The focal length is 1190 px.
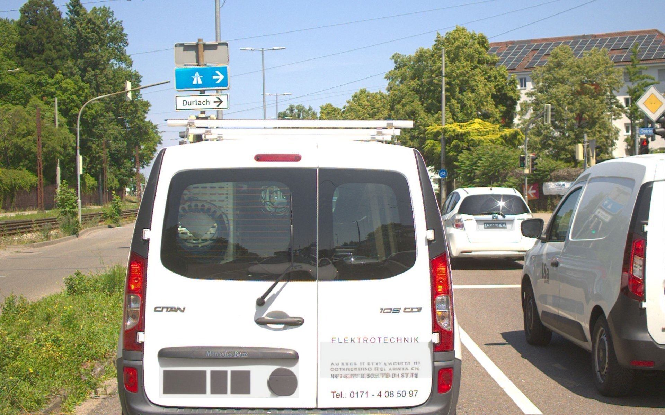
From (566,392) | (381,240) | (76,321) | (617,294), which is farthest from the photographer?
(76,321)

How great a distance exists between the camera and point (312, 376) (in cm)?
558

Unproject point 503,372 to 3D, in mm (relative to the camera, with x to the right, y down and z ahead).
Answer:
(1436, 1400, 9868)

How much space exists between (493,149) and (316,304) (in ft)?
220

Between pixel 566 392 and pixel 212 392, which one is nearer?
pixel 212 392

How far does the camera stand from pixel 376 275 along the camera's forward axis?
637cm

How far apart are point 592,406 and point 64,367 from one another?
375 cm

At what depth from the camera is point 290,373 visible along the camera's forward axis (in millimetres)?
5640

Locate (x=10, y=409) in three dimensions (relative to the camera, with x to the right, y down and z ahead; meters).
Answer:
(-1.87, 1.20, 6.96)

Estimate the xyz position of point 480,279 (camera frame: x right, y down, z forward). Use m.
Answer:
(2.45, 1.24, 19.37)

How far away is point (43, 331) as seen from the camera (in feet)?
36.4

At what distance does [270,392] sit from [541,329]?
19.8 ft

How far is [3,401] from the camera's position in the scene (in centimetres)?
712

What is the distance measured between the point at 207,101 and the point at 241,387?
20904 mm

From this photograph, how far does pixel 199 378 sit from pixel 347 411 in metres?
0.72

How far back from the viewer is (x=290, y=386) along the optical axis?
561cm

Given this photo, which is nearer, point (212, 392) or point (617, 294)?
point (212, 392)

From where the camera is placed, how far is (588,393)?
8.97 m

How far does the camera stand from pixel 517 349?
11323 millimetres

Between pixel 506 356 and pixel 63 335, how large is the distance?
3.97 meters

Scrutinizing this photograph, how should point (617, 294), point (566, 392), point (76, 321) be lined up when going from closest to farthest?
1. point (617, 294)
2. point (566, 392)
3. point (76, 321)

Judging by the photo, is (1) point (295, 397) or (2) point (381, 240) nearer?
(1) point (295, 397)

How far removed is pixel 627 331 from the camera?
26.5 ft
